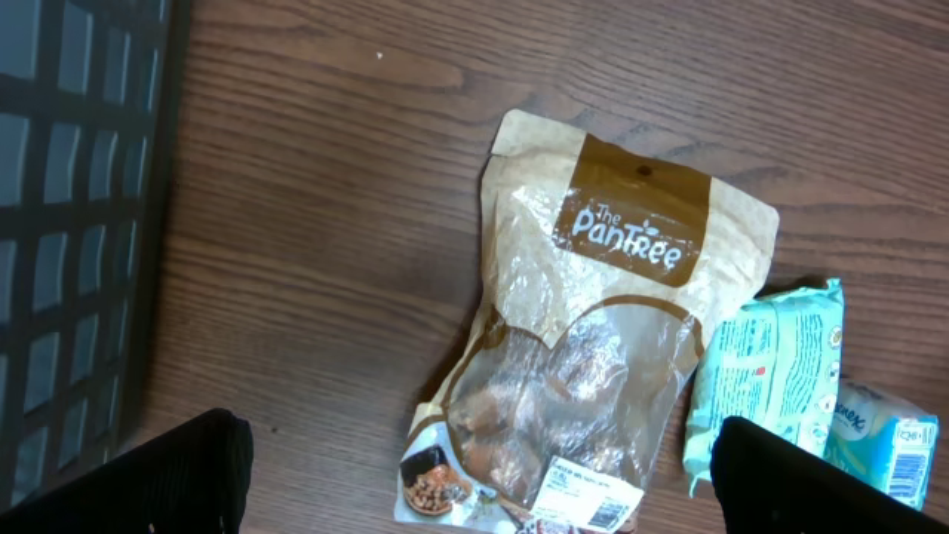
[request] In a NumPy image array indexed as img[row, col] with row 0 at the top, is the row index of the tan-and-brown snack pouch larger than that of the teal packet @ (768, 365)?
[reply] no
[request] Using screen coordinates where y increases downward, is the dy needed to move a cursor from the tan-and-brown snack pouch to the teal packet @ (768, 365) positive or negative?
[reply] positive
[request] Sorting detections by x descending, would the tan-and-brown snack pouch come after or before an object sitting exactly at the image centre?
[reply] before
